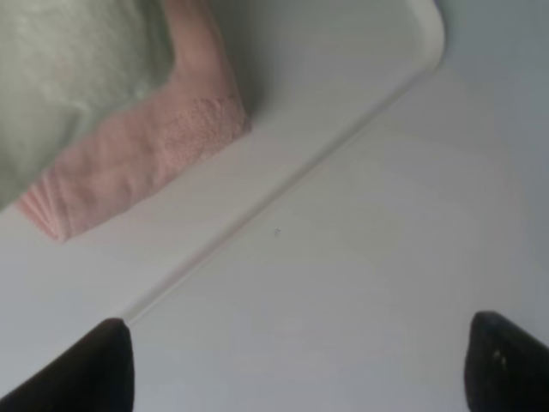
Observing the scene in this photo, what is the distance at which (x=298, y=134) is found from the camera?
329 mm

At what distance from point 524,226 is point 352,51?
174 millimetres

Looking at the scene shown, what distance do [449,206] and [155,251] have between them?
7.78 inches

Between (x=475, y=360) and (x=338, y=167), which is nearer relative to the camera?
(x=475, y=360)

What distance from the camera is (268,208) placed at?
324mm

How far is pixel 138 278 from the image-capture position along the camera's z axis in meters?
0.303

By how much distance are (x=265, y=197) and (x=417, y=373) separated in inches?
6.16

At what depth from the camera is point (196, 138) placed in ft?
0.903

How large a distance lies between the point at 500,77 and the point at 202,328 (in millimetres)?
264

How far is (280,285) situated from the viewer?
1.070ft

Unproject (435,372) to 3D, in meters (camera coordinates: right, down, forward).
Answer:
(0.108, 0.113, 0.353)

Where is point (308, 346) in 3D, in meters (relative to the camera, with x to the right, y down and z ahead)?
(0.022, 0.089, 0.330)

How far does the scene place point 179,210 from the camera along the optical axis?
0.309 m

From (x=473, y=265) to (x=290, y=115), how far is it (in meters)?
0.164

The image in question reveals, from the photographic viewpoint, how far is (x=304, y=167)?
330 mm

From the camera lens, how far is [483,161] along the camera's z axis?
0.364 meters

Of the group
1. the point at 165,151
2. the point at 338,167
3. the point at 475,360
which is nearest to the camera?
the point at 475,360

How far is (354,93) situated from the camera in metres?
0.338

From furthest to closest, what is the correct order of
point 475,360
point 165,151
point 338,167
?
point 338,167, point 165,151, point 475,360

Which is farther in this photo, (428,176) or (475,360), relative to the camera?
(428,176)

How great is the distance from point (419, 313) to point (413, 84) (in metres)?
0.153

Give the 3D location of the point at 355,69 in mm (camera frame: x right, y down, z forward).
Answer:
(53, -87, 338)
